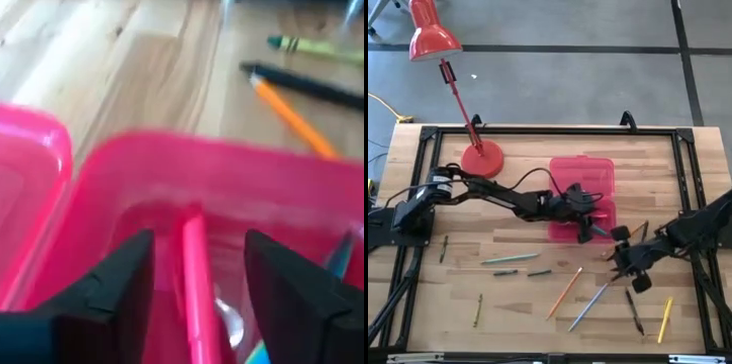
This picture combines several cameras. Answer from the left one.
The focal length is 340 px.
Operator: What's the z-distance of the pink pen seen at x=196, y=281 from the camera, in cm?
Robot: Roughly 13.1 centimetres from the viewpoint.
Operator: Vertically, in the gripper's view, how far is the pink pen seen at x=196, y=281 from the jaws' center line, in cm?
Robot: Should be 2.3 centimetres down.
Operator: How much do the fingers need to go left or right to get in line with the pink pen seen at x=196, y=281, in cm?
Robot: About 0.1 centimetres to the left.
